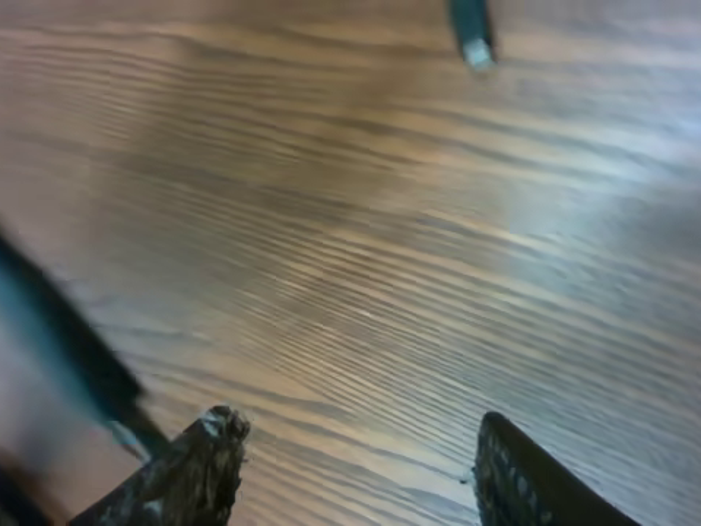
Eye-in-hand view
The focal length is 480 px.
1. Which is more close to camera, the spot at <691, 234> or the spot at <10, 117>? Reply in plain English.
The spot at <691, 234>, it seems.
2. 0.12 meters: is the spot at <116, 53> farther than that from the camera? Return a boolean.
true
3. Check if the spot at <434, 146> is closer to camera than the spot at <691, 459>. Return a boolean.
false
